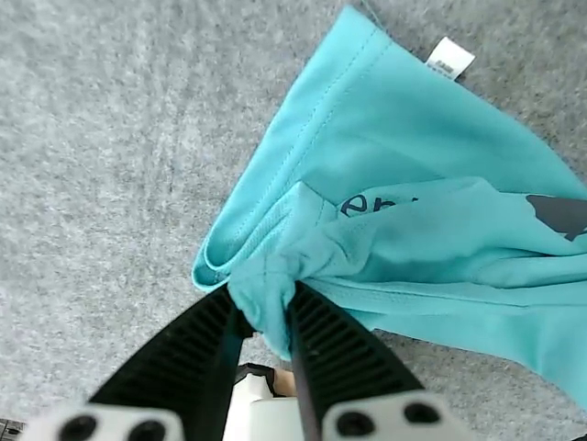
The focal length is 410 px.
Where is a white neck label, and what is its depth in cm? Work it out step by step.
Position in the image: (447, 60)
Edges: (433, 49), (464, 69)
Size in the image = √((464 - 433)² + (69 - 49)²) = 37 px
Real size ≈ 1.3 cm
Depth = focal length · real size / size in the image = 410 · 1.3 / 37 = 14.4 cm
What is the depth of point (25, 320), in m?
0.221
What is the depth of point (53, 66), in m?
0.159
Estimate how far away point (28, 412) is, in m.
0.260
